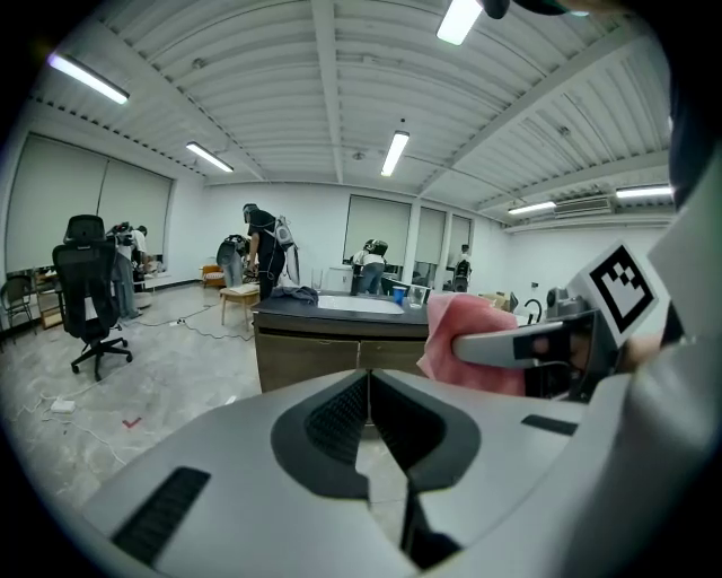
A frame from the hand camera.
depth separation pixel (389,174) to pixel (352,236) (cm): 140
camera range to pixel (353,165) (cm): 307
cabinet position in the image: (327,352)
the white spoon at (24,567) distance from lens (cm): White spoon not found.
